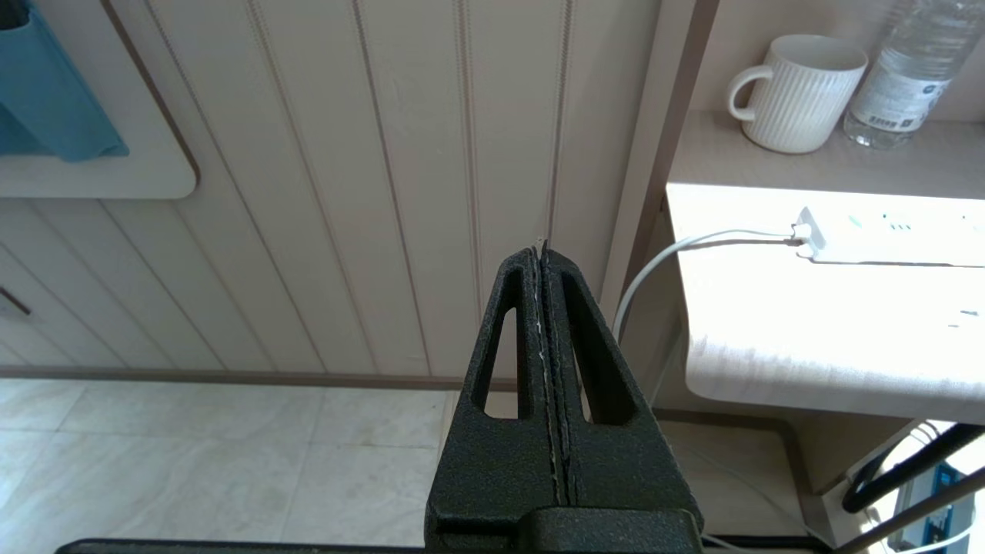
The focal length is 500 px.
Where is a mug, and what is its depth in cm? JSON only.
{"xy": [809, 74], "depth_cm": 45.7}
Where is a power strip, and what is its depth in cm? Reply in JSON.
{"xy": [859, 235], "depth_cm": 40.4}
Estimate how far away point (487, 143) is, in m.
0.659
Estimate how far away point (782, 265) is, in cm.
41.7
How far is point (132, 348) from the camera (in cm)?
107.0
